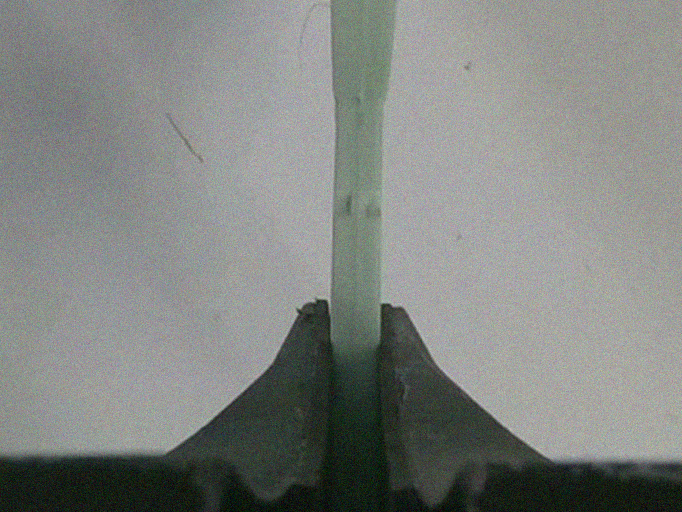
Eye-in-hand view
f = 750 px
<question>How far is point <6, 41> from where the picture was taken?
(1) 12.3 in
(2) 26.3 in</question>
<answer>1</answer>
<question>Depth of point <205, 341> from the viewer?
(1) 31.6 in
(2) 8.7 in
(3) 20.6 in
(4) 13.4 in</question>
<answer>4</answer>
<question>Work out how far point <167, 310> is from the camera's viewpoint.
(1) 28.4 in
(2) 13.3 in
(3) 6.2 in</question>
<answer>2</answer>
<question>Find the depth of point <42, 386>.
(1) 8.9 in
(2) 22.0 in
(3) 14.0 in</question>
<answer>3</answer>
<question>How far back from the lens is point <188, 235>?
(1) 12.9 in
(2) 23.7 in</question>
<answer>1</answer>
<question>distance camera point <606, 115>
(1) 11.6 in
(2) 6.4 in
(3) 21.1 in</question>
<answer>1</answer>
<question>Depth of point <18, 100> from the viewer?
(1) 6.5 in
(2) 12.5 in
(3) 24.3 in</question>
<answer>2</answer>
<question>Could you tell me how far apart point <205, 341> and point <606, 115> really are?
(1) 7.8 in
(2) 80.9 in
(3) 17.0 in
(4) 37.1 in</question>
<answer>1</answer>
